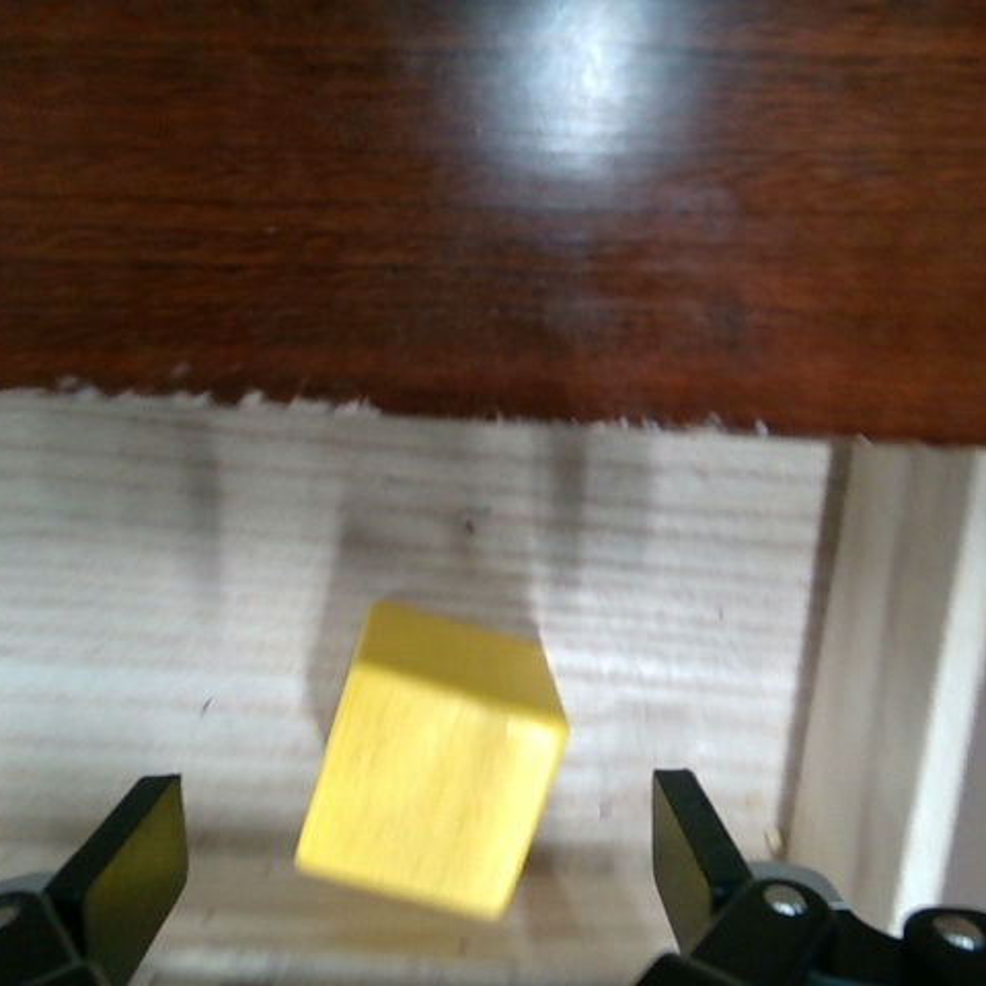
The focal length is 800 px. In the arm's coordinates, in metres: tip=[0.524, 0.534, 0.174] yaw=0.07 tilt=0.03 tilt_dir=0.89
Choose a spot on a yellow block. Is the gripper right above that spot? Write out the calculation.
Yellow block: pixel (436, 750)
Where the gripper would land: (420, 767)
Gap right in the picture ≈ 0.004 m
Gap up in the picture ≈ 0.004 m
Picture right, in the arm's axes = (cos(yaw), sin(yaw)) = (cos(0.07), sin(0.07)) = (0.998, 0.070)
Picture up, in the arm's axes = (-sin(yaw), cos(yaw)) = (-0.070, 0.998)
Move = gap right · picture right + gap up · picture up = 0.004 · (0.998, 0.070) + 0.004 · (-0.070, 0.998) = (0.004, 0.004) m
Target = tip + move = (0.524, 0.534) + (0.004, 0.004) = (0.528, 0.538) m
Distance to move = √(0.004² + 0.004²) = 0.006 m
Lined up (within 0.02 m)? 0.006 < 0.02, so yes
